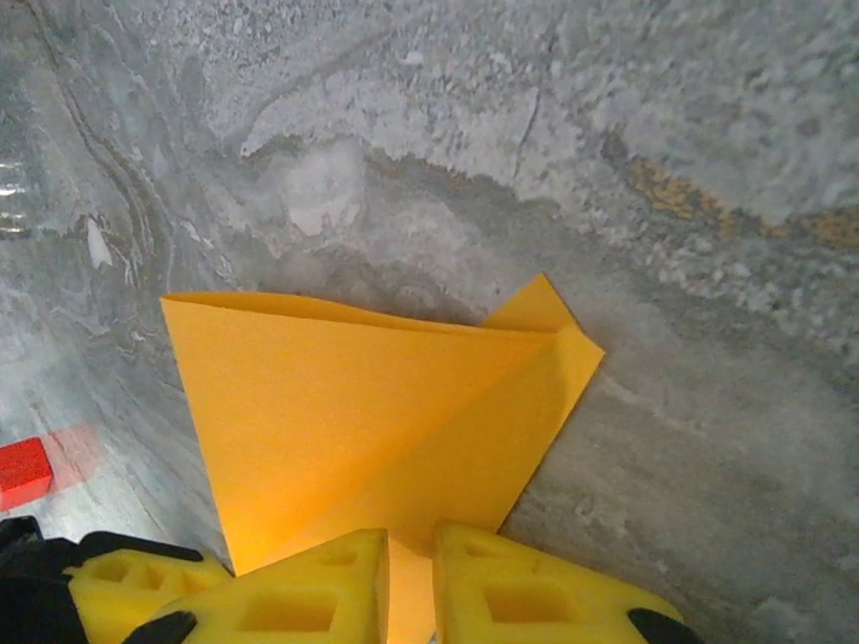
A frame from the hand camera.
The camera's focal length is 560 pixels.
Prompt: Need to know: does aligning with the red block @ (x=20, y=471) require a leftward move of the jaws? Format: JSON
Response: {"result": true}

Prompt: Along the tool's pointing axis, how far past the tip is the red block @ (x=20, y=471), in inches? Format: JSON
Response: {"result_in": 8.6}

